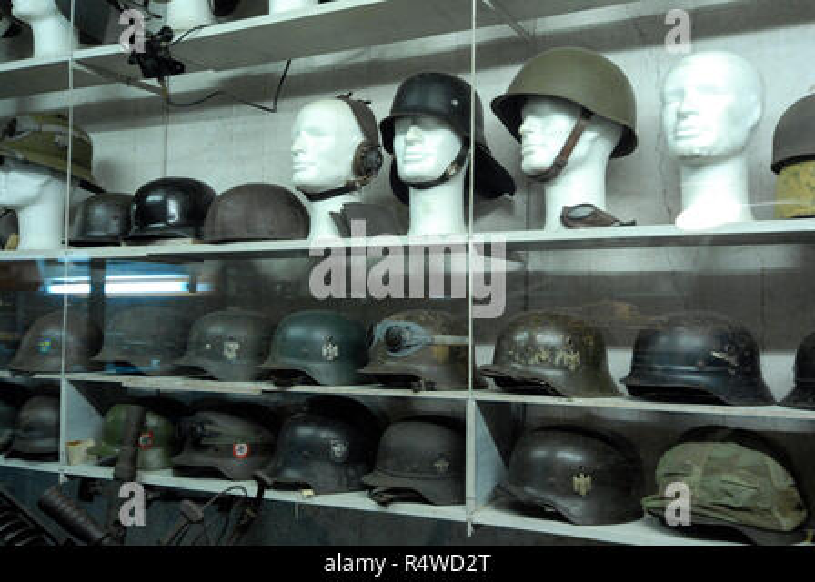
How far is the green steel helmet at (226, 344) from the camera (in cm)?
295.7
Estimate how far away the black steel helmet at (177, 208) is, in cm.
318.4
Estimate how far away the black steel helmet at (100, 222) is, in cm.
333.0
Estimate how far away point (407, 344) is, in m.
2.605
